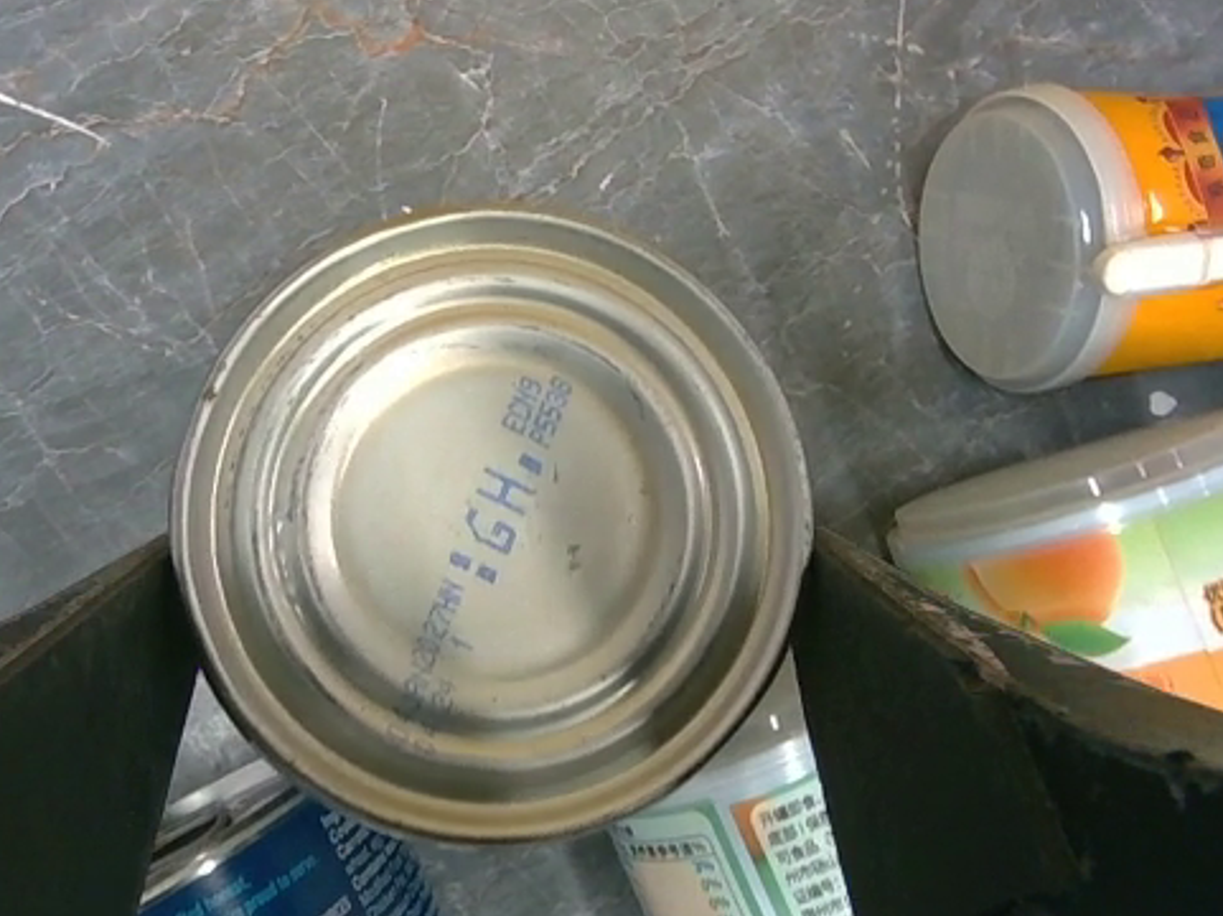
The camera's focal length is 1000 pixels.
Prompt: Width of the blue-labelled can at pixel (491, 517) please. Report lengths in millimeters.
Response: 81

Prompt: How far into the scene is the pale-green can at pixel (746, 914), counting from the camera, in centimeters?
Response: 17.1

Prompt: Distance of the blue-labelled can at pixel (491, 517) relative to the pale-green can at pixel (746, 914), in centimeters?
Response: 9.4

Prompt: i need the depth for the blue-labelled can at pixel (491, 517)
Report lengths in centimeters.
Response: 12.9

